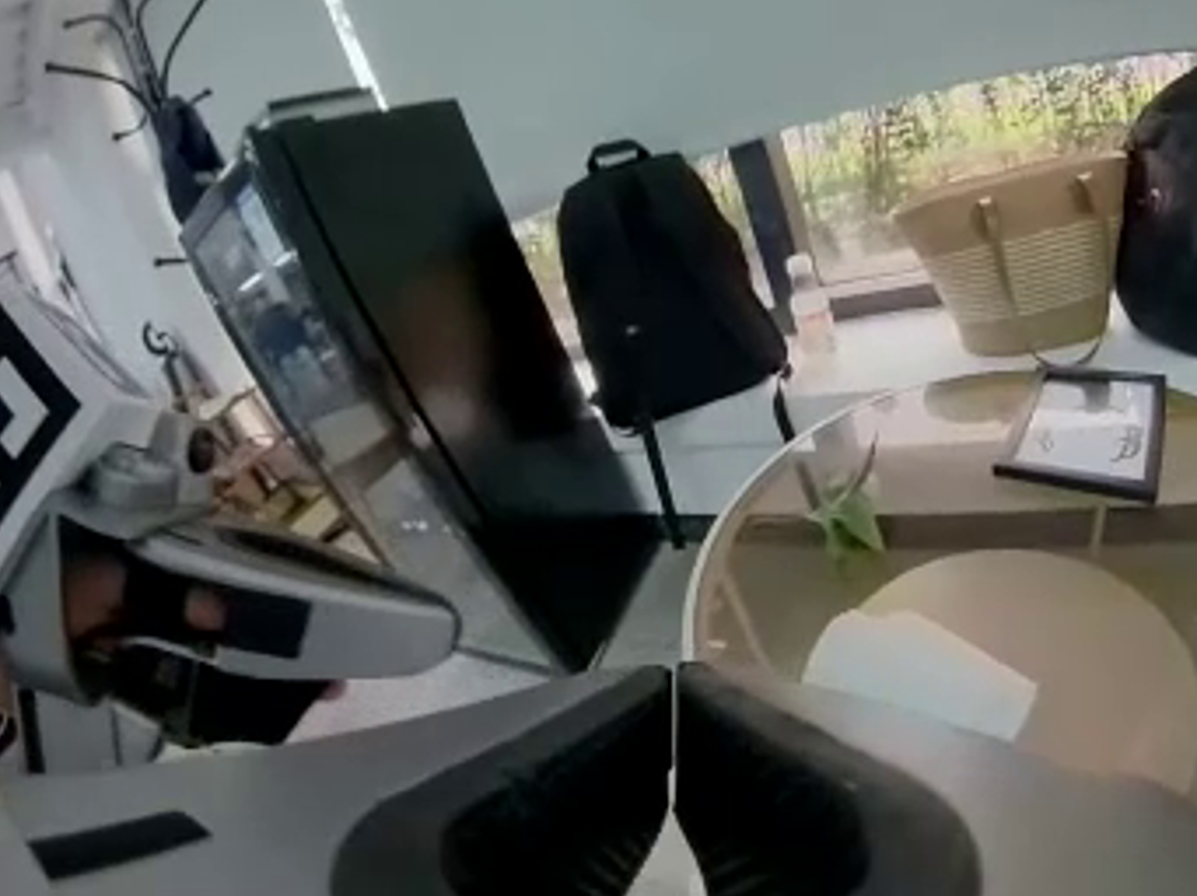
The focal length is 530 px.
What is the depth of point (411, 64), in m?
1.16
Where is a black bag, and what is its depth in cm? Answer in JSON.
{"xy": [673, 320], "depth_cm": 100.3}
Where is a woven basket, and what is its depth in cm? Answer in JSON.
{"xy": [1016, 246], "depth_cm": 71.3}
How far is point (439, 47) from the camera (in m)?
1.10
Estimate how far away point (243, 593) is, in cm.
13.1
